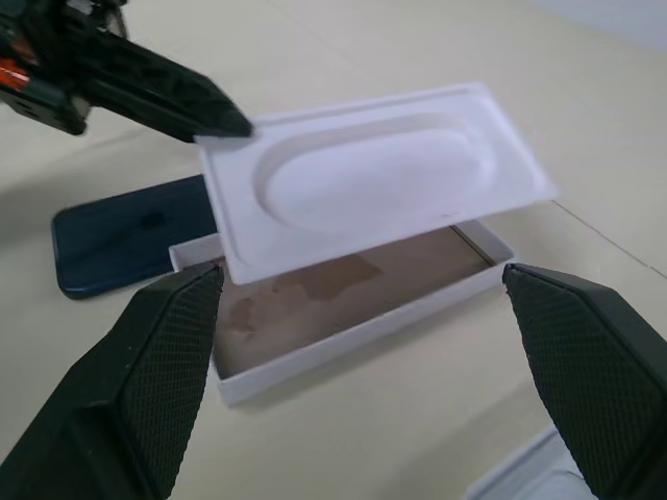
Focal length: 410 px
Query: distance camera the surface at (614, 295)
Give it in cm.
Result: 7.4
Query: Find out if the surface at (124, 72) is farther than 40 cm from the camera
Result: no
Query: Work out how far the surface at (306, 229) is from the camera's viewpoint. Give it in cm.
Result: 18.1
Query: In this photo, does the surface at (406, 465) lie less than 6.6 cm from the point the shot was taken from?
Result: no
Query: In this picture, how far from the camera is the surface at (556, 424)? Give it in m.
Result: 0.079
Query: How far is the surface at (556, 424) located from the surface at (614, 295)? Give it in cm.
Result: 2.7
